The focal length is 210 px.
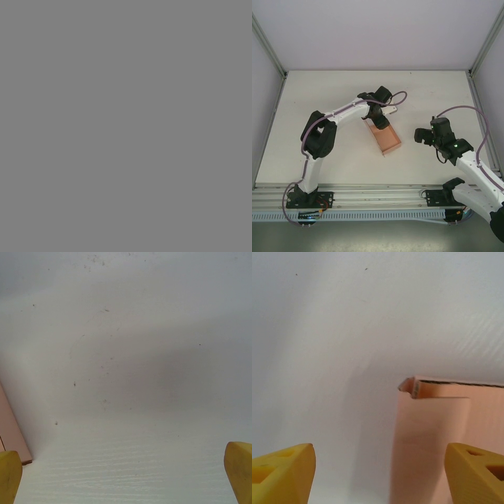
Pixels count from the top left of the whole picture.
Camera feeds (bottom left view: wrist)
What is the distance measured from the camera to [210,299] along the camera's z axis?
22.8 centimetres

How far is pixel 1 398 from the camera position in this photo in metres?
0.230

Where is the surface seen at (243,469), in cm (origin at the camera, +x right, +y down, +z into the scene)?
(4.6, 3.6, 8.2)

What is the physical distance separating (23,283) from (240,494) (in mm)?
321

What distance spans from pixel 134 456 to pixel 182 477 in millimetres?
48

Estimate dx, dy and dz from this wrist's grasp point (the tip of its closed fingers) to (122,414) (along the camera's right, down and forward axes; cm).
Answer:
(-0.1, 0.3, 11.9)

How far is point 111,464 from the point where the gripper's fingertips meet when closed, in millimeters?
120

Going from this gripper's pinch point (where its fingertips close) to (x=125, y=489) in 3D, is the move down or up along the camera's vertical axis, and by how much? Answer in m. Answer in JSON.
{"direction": "down", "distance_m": 0.071}

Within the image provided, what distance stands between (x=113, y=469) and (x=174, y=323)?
16.6 cm

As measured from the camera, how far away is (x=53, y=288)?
0.265 metres

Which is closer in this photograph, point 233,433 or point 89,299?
point 233,433

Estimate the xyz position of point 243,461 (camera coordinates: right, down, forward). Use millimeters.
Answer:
(46, 33, 82)

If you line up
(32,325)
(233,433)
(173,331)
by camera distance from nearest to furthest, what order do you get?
(233,433)
(173,331)
(32,325)

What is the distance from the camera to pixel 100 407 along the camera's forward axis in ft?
0.716

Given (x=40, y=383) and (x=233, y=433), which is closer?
(x=233, y=433)

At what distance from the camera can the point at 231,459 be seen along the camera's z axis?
90 millimetres

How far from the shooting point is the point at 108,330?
238 mm

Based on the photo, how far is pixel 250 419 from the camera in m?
0.195

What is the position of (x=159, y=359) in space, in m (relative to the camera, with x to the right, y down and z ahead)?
(0.035, -0.020, 0.221)

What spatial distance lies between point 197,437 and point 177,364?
7.4 cm

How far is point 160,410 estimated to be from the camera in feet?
0.684

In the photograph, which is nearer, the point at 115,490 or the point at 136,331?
the point at 115,490

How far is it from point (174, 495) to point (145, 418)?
74mm

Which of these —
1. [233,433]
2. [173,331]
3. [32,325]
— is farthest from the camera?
[32,325]

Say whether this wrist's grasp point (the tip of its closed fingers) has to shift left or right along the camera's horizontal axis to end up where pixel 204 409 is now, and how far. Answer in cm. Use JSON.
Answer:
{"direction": "right", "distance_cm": 8.0}

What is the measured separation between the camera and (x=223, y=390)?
0.670 ft

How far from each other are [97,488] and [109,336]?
16.0 cm
